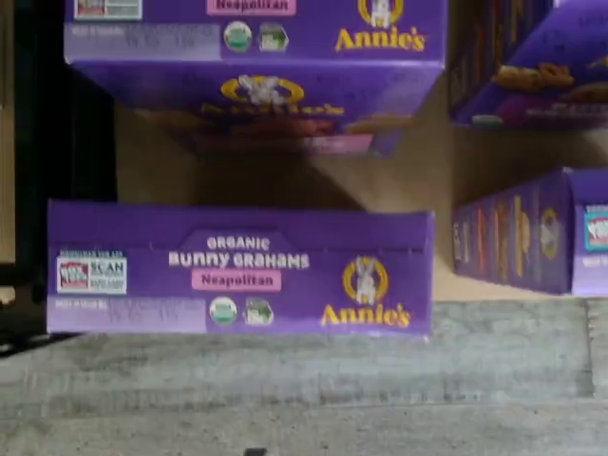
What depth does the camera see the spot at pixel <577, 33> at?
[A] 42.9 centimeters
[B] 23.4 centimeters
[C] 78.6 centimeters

B

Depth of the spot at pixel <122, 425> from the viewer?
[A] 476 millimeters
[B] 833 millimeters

A

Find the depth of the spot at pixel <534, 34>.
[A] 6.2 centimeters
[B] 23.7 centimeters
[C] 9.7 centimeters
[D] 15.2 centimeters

B

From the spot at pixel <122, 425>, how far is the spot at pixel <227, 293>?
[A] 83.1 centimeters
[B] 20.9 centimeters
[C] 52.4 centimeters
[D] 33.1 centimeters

D

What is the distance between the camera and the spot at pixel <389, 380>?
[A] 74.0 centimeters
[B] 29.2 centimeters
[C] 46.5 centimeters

C

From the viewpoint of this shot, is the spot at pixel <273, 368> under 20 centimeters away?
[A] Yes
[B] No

B

